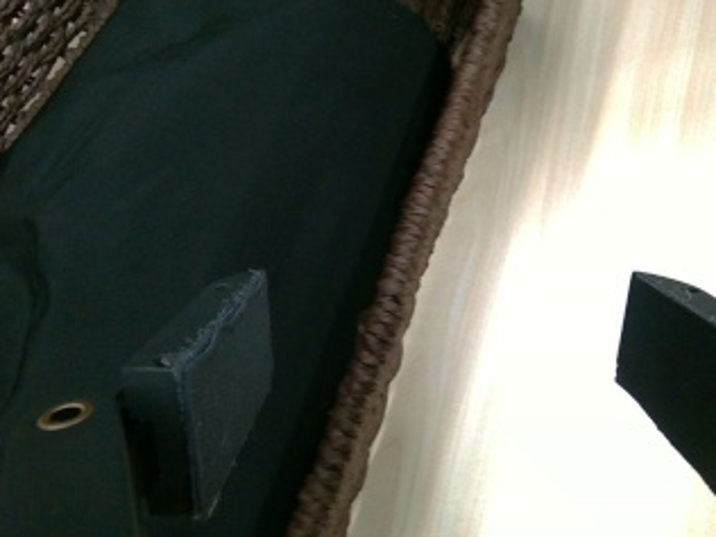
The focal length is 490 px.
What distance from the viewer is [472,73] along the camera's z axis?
0.150 m

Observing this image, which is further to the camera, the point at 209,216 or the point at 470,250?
the point at 470,250

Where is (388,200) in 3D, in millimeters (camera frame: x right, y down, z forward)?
(15, -33, 238)

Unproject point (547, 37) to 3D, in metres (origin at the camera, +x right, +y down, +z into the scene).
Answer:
(0.117, -0.143, 0.292)

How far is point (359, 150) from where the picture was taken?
0.242 metres

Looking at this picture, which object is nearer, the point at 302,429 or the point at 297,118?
the point at 302,429

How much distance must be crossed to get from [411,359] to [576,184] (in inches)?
5.19

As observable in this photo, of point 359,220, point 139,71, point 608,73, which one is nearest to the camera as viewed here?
point 359,220

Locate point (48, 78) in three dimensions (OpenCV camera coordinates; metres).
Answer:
(-0.187, -0.116, 0.315)

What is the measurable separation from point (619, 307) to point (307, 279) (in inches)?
6.17

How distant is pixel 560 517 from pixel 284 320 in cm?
15.3

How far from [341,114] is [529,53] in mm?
133

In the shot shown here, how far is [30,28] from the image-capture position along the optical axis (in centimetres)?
29.3

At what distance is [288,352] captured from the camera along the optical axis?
21.6cm

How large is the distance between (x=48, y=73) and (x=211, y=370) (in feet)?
1.053

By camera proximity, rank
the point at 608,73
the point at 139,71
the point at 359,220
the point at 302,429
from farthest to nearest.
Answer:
the point at 608,73, the point at 139,71, the point at 359,220, the point at 302,429

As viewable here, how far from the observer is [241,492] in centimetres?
20.3

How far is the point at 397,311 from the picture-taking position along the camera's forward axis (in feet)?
0.429

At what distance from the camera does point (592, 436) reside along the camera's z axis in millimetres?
223

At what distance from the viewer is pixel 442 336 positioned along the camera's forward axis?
24.7 cm

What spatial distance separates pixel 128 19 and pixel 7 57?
0.070 m

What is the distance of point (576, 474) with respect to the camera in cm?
21.9

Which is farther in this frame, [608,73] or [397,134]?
[608,73]
